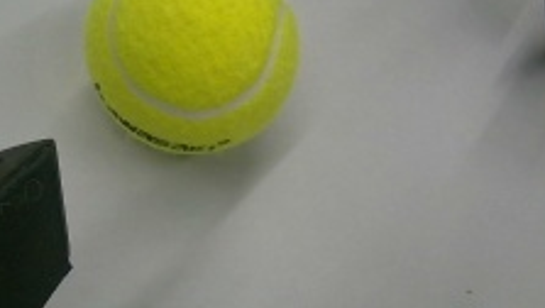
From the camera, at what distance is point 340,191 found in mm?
203

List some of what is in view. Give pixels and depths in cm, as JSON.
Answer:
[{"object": "tennis ball", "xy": [191, 45], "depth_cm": 13.8}]

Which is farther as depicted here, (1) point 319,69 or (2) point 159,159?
(1) point 319,69

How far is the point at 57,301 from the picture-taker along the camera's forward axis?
0.15m

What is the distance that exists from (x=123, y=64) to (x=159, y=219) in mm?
56

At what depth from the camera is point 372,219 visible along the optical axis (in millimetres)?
202

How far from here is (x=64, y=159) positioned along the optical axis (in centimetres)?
17.5

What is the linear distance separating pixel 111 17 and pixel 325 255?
0.349 feet

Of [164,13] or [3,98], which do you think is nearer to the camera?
[164,13]

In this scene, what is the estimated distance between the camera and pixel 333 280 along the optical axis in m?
0.18

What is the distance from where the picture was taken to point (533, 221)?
0.743 feet

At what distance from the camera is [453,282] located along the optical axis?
7.85 inches

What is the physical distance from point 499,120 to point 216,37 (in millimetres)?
164

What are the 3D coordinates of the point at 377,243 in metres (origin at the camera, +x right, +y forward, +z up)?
(0.039, 0.198, -0.033)

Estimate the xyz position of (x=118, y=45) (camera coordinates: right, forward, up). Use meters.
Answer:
(-0.042, 0.142, 0.029)

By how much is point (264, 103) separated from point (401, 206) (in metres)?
0.08

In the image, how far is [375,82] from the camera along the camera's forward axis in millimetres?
236

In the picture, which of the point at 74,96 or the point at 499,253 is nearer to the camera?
the point at 74,96
